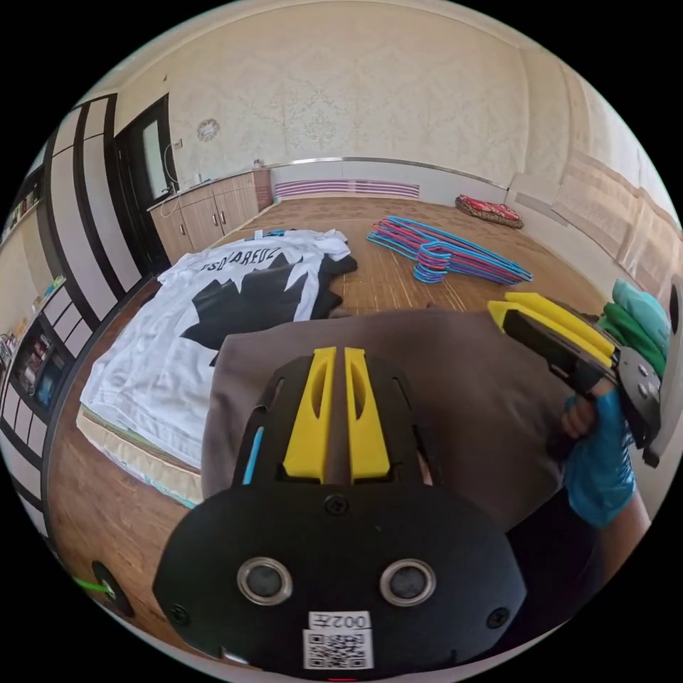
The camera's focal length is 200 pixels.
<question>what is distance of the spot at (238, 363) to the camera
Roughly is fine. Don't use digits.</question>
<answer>Eight inches</answer>
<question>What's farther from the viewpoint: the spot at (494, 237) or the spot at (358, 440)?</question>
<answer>The spot at (494, 237)</answer>
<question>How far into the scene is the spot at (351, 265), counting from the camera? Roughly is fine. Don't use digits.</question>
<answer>Seventeen inches</answer>
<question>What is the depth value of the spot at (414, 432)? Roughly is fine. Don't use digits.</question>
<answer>Three inches</answer>
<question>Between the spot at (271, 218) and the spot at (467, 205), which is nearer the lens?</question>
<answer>The spot at (271, 218)</answer>
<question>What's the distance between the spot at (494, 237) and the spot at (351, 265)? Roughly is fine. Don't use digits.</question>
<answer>Forty inches</answer>
